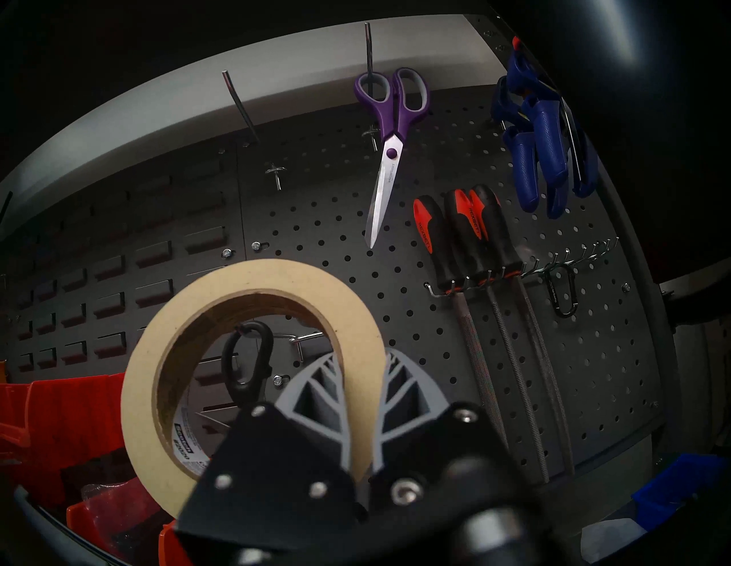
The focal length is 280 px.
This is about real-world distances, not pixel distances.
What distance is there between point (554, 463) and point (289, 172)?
0.446 meters

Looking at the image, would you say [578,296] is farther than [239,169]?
No

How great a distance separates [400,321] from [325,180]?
0.190m

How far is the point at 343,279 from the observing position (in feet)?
0.994

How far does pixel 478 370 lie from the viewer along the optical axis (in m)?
0.256

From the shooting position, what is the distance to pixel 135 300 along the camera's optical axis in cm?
30.3

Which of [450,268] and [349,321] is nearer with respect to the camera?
[349,321]

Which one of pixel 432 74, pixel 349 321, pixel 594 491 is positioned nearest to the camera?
pixel 349 321

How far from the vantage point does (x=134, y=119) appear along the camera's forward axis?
20.51 inches

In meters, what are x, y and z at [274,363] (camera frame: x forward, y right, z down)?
(0.284, -0.090, 0.086)

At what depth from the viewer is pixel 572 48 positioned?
0.572ft

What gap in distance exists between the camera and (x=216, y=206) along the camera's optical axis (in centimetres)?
33.1

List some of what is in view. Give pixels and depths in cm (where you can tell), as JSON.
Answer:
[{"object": "cream masking-tape roll", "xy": [253, 355]}, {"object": "dark grey perforated pegboard", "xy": [435, 317], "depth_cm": 28.9}]

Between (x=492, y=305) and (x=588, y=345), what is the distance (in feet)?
0.426

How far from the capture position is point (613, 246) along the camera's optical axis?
30.0cm

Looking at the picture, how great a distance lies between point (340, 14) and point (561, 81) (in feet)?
1.234

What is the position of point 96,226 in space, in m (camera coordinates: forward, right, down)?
(0.333, -0.376, -0.077)

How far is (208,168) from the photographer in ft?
1.135
